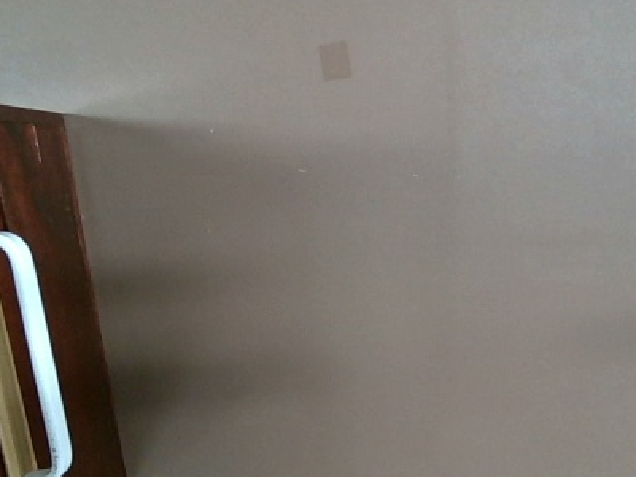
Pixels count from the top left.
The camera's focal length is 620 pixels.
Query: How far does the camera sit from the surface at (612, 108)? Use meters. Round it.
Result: 0.51
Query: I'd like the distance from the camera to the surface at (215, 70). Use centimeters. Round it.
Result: 52
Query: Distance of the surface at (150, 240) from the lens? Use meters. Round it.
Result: 0.55
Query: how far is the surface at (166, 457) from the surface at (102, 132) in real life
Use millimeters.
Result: 298
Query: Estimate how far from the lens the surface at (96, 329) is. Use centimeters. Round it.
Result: 55
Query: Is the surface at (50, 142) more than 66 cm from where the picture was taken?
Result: no
